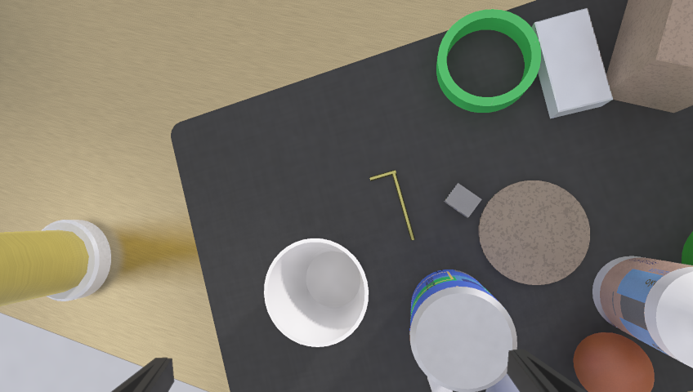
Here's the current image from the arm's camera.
Depth reading at the hex key at pixel <400, 198>, in cm? Answer in JSON. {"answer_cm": 40.0}
What is the direct line distance between the cup at pixel <316, 292> and the bottle at pixel <649, 302>, in cm? Answer in JSON. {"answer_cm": 27.5}
Between the cup at pixel <316, 292> and the can at pixel <460, 331>, which is at greater depth? Answer in JSON. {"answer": "cup"}
What depth would a depth sensor at the camera report for the point at <79, 308>, in cm? Answer in JSON. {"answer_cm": 45.8}
Quick one: depth of the coaster at pixel <534, 232>, in cm? Answer in JSON. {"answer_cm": 37.8}
What's the camera's distance to the bottle at pixel <649, 302>, in cm? Answer in JSON. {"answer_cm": 28.2}
Is the ball at pixel <613, 364> farther from the camera than the point at <504, 305>, or is it the other way around? Answer in JSON. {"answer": "point at <504, 305>"}
